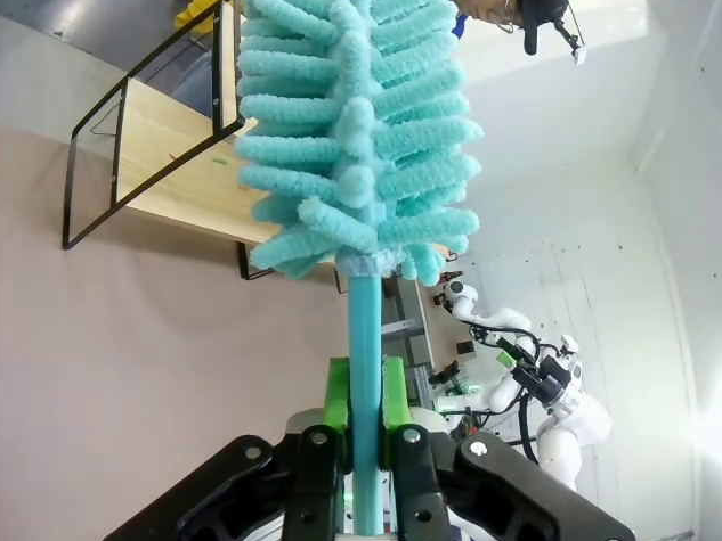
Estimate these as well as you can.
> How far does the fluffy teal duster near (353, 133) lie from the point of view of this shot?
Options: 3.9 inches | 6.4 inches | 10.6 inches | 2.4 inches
3.9 inches
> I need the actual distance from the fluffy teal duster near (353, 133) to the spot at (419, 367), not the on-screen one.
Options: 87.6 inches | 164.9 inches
87.6 inches
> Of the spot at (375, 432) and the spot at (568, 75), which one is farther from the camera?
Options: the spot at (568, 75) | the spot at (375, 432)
the spot at (568, 75)
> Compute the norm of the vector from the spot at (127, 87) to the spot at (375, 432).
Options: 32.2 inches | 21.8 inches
21.8 inches
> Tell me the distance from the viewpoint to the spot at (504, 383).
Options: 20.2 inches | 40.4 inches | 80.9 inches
80.9 inches
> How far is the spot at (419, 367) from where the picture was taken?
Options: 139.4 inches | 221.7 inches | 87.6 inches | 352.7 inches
87.6 inches
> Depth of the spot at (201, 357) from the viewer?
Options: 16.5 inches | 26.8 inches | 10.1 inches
26.8 inches
